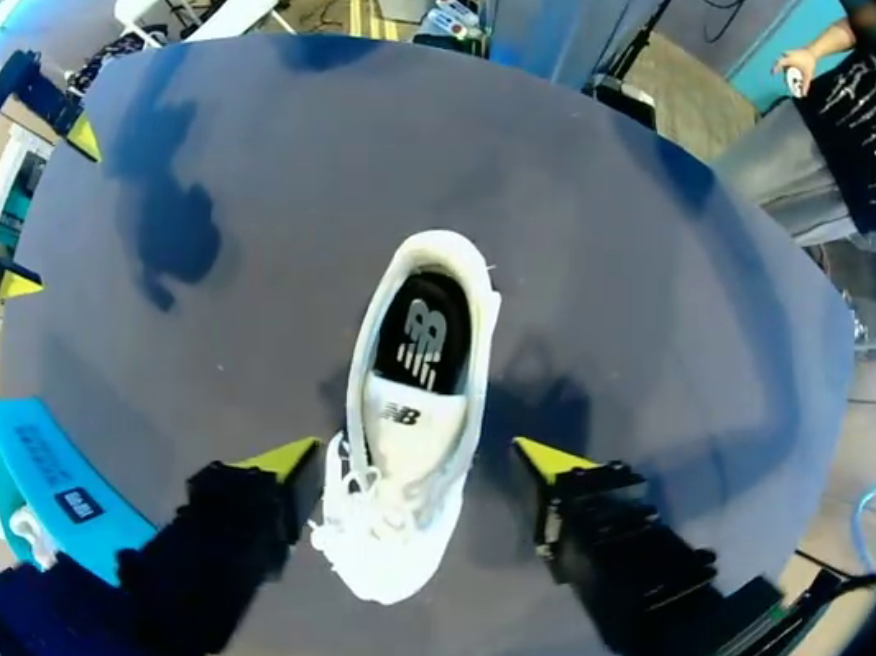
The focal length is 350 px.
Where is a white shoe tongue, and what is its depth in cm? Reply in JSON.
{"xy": [411, 425], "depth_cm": 17.9}
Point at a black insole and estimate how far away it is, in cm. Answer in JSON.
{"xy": [426, 326], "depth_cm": 23.7}
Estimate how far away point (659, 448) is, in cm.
25.6
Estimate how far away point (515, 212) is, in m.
0.29
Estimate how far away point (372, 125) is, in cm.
30.3
